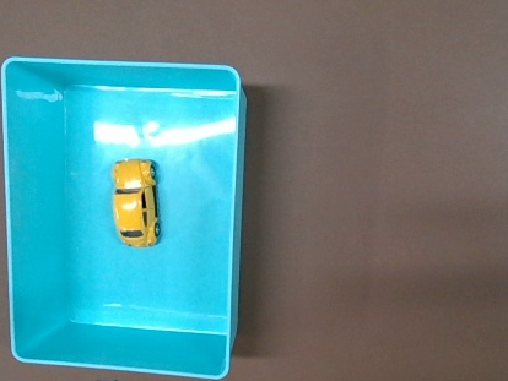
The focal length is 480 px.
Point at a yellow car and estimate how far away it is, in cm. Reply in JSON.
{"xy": [135, 210], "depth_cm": 54.8}
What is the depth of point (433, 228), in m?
0.565
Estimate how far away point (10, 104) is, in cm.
47.9
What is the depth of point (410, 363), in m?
0.592
